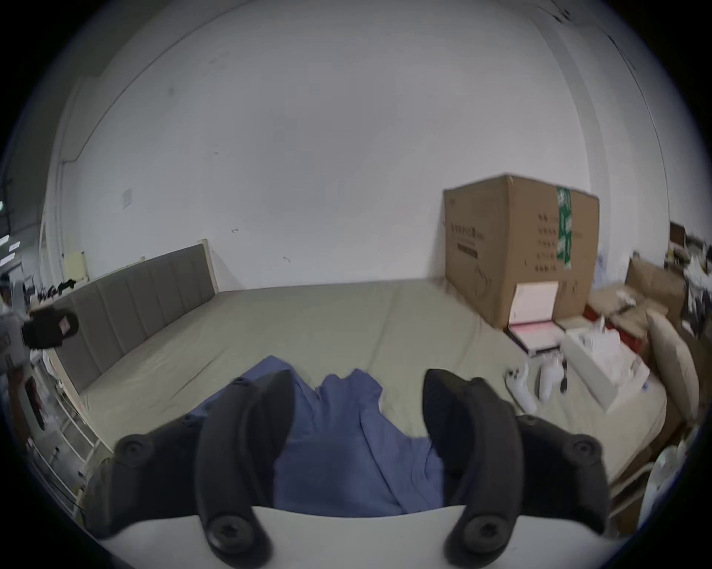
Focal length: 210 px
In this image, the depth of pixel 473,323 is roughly 635 mm.
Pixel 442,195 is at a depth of 1021 mm.
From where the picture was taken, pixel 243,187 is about 1076 mm away.
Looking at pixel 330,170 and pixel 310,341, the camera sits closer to pixel 310,341.
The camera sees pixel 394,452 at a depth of 259 mm.
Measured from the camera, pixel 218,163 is 1025 mm away.
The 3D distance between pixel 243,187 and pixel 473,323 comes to 1372 mm.
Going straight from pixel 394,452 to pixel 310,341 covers 430 mm.
